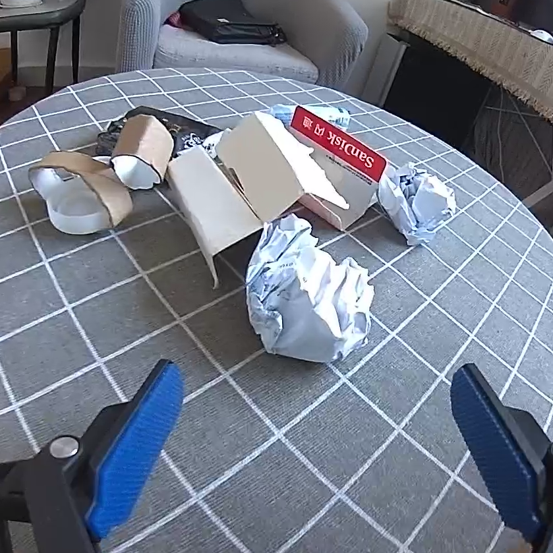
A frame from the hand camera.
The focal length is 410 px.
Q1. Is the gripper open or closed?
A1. The gripper is open.

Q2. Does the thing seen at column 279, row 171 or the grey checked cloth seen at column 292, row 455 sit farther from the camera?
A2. the thing seen at column 279, row 171

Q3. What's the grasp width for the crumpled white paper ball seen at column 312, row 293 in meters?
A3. 0.057 meters

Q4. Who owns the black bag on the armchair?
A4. The photo doesn't show who owns it, so I can't tell.

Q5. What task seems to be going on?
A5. Probably clearing rubbish off a table.

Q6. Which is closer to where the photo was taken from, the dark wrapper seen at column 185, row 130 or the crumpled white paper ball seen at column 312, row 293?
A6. the crumpled white paper ball

